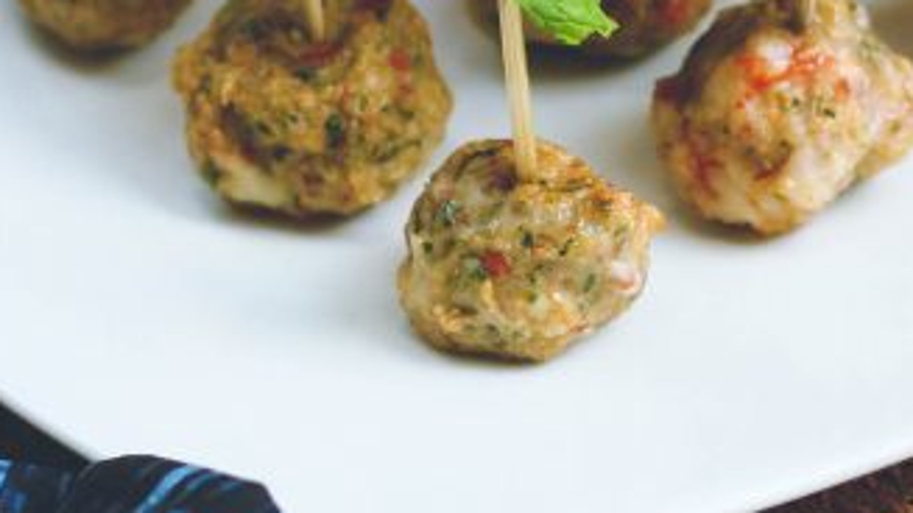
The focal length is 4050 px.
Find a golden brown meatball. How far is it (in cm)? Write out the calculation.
Position in the image: (314, 96)
Edges: (188, 118), (439, 76)
Apparent span = √((439 − 188)² + (118 − 76)²) = 254 px
Actual span ≈ 3.6 cm
Depth = focal length × actual span ÷ apparent span = 4050 × 3.6 ÷ 254 = 57.4 cm
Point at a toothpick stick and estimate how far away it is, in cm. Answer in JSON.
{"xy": [517, 68], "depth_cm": 53.8}
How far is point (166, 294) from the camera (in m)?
0.564
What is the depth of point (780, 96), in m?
0.562
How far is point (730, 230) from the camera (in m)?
0.575
